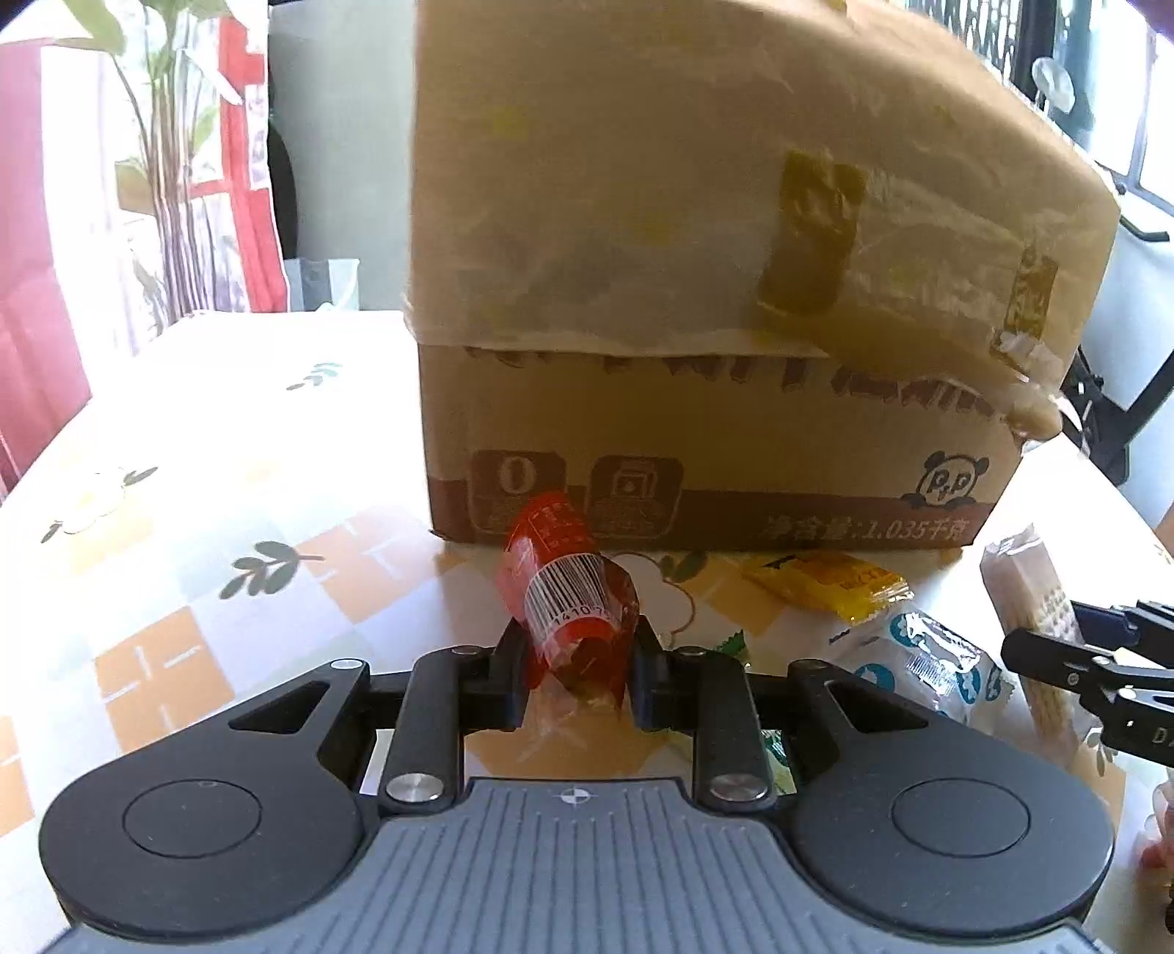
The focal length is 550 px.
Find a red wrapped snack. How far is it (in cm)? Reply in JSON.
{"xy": [569, 595], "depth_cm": 12.7}
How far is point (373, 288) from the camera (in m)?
1.279
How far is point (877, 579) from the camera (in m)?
0.200
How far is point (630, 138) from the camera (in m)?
0.124
